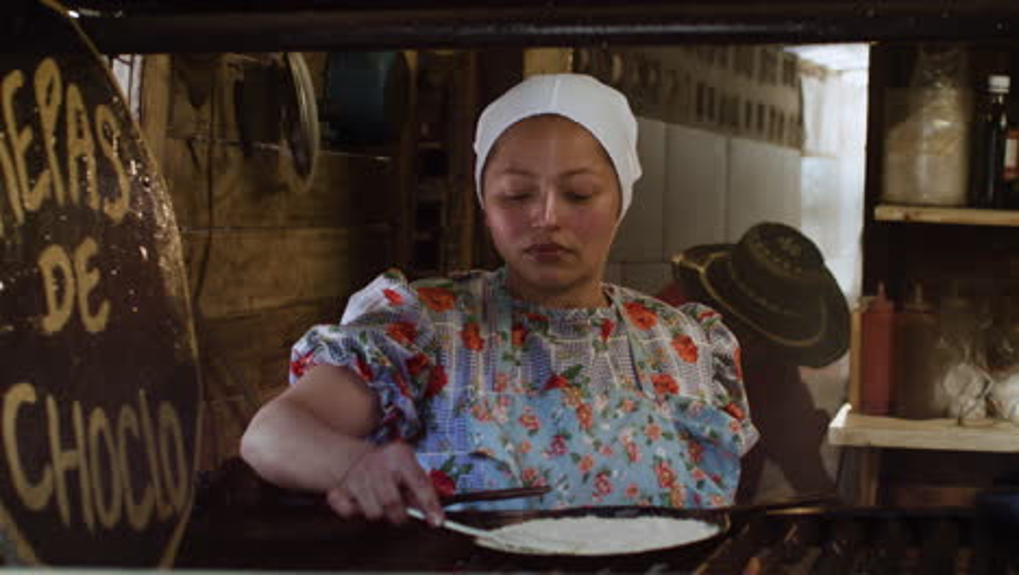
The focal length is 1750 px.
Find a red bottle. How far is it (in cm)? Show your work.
Location: (876, 356)
Opposite edges: (876, 414), (880, 284)
Size in the image = sqrt((880 - 876)^2 + (414 - 284)^2) = 130 px
Actual size ≈ 22.4 cm
Depth = focal length * actual size / size in the image = 1750 * 22.4 / 130 = 301.5 cm
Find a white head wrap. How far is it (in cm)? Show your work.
Location: (573, 107)
Opposite edges: (486, 109), (634, 131)
Size in the image = sqrt((634 - 486)^2 + (131 - 109)^2) = 150 px
Actual size ≈ 17.6 cm
Depth = focal length * actual size / size in the image = 1750 * 17.6 / 150 = 205.3 cm
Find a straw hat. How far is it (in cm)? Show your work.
Location: (774, 290)
Opposite edges: (695, 247), (848, 336)
Size in the image = sqrt((848 - 695)^2 + (336 - 247)^2) = 177 px
Actual size ≈ 35.5 cm
Depth = focal length * actual size / size in the image = 1750 * 35.5 / 177 = 351.0 cm
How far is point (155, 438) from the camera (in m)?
1.69
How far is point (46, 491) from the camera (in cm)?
153.4
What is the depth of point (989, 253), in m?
3.18
